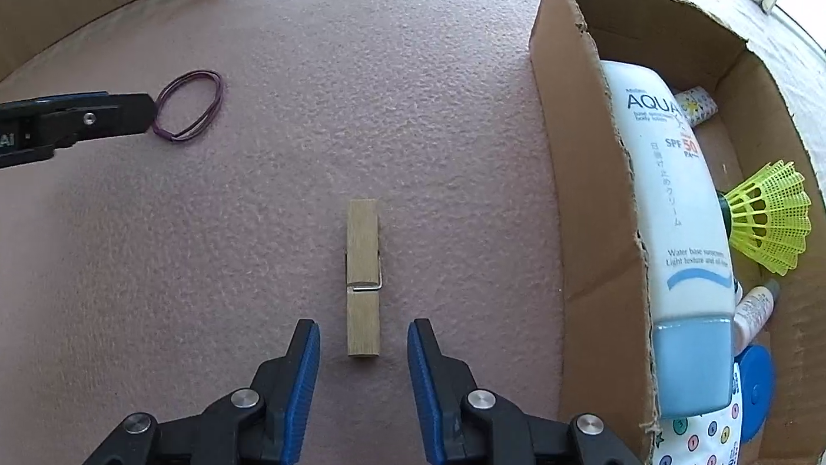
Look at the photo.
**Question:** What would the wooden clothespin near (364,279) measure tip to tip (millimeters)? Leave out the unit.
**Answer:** 62

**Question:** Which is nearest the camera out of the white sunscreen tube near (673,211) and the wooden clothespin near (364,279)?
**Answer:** white sunscreen tube

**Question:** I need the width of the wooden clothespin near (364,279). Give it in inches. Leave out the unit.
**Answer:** 0.5

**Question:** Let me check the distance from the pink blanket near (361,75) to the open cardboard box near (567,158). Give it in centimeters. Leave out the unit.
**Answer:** 11.2

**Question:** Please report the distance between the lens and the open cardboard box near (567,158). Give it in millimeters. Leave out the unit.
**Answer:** 134

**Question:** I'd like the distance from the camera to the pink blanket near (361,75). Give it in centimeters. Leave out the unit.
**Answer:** 18.1

